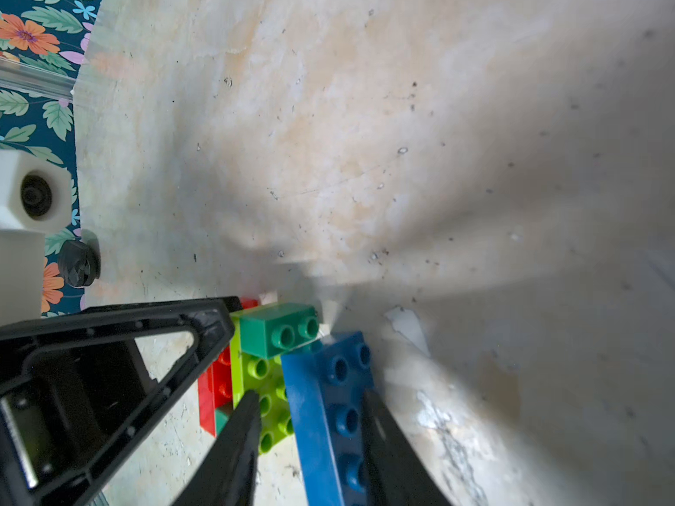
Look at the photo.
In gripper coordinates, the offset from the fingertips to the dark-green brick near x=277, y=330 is 0.4 inches left, 0.1 inches up and 1.2 inches forward.
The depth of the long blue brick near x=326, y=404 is 3.9 inches.
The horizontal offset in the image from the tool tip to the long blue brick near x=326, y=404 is 0.3 inches right.
